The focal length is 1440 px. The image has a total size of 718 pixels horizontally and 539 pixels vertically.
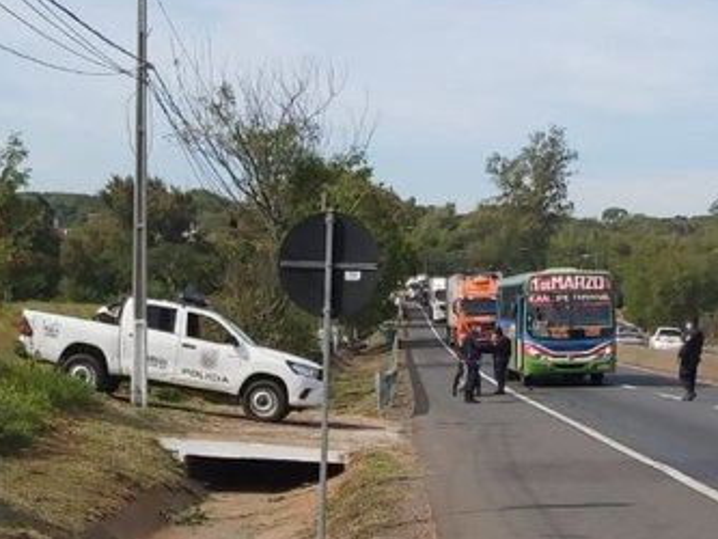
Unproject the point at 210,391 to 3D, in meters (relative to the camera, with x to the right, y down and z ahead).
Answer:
(-2.70, 2.22, 26.38)

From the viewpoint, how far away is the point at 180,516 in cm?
1690

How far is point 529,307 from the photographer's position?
3799cm

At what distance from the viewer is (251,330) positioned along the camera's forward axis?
126 ft

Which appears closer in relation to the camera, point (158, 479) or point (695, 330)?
point (158, 479)

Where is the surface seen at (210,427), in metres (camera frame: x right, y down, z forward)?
(-2.42, 2.58, 23.57)

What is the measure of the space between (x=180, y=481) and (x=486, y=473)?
4.06 meters

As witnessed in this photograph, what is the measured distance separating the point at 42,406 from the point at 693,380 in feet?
55.0

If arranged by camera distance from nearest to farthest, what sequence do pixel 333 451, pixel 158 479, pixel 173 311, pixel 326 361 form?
pixel 326 361, pixel 158 479, pixel 333 451, pixel 173 311

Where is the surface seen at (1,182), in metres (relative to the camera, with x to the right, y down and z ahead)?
(-14.62, -3.57, 59.85)

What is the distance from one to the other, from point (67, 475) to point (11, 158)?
45.4m

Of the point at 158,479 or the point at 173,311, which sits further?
the point at 173,311

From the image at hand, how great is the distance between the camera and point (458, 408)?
30.1 metres

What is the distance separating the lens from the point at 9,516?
40.8ft

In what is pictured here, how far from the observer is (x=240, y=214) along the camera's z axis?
46414 mm

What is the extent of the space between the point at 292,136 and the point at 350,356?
22.3 metres

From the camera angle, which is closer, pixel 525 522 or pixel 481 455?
pixel 525 522

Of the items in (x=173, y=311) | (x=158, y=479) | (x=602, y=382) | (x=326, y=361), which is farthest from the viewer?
(x=602, y=382)

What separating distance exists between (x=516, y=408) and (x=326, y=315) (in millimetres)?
18909

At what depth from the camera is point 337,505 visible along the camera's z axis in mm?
15832

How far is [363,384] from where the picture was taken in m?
43.1

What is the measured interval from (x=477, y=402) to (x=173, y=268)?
49591 mm

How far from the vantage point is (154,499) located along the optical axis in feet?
55.2
